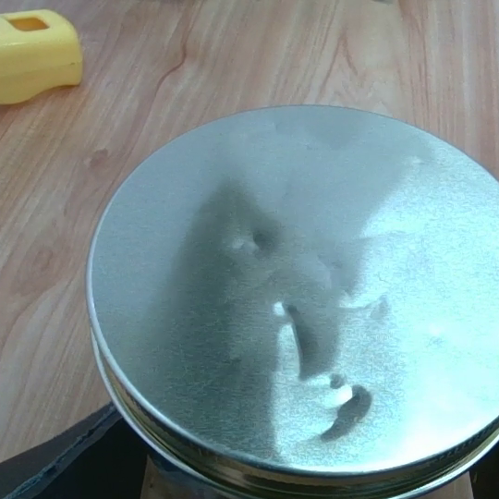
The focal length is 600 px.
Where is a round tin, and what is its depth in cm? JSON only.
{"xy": [319, 298], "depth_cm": 9.9}
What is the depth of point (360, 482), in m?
0.09
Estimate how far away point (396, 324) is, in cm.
9.7
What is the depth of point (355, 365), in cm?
9.3
